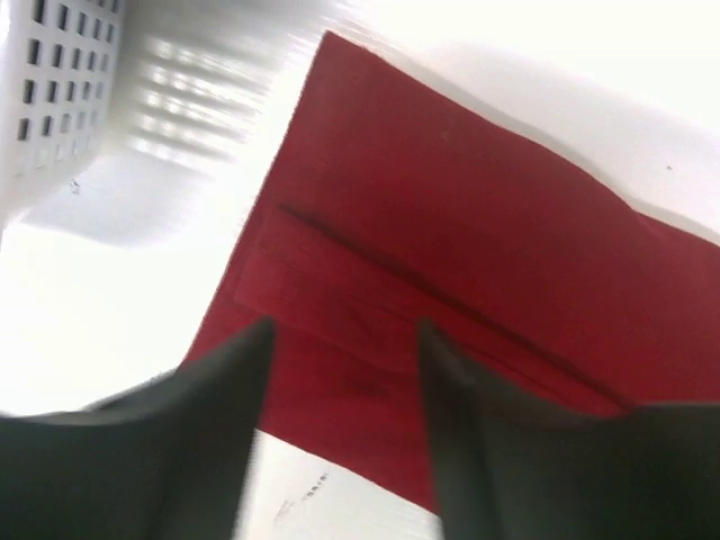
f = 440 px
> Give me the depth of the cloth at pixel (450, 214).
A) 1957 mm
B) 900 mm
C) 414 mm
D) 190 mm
D) 190 mm
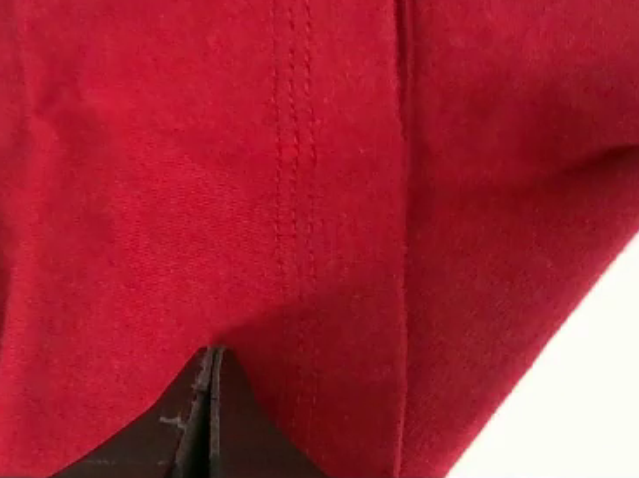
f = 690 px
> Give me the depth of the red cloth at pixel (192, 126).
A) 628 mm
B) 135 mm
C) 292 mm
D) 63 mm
B) 135 mm
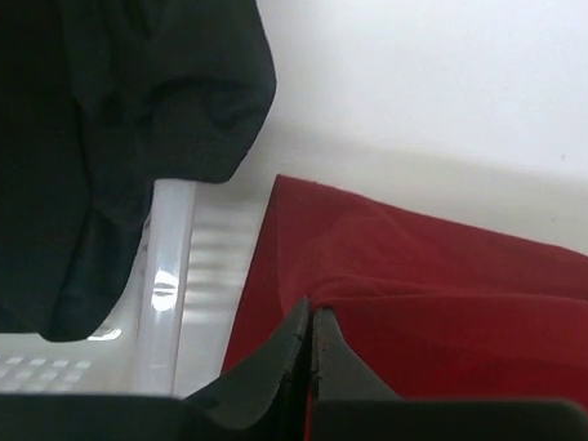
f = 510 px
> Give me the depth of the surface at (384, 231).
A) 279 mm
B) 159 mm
A) 279 mm
